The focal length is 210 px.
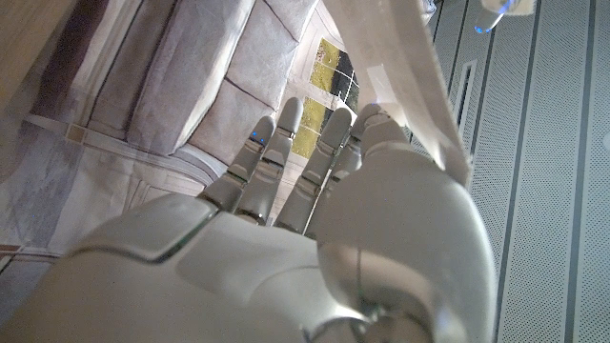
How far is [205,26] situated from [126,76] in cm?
16.6

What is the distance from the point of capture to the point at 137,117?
371 mm

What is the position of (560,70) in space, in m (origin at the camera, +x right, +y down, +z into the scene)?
(1.172, -0.469, 0.989)

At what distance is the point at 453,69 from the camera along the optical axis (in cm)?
134.9

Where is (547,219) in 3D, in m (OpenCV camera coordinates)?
(0.987, 0.155, 0.878)

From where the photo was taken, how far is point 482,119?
114.8 centimetres

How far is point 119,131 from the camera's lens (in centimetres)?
36.2

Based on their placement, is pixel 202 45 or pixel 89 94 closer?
pixel 89 94

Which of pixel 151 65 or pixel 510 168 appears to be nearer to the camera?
pixel 151 65

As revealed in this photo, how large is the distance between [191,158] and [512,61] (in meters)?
1.595

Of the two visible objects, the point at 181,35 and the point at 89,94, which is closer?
the point at 89,94

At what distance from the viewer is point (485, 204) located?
103.7 centimetres

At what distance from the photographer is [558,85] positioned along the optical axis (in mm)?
979

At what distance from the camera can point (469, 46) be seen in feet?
4.317

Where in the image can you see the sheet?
[426,108]

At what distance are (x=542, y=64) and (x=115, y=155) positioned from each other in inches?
66.74

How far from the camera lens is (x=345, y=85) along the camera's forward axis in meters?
0.616

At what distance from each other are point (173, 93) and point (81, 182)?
203mm
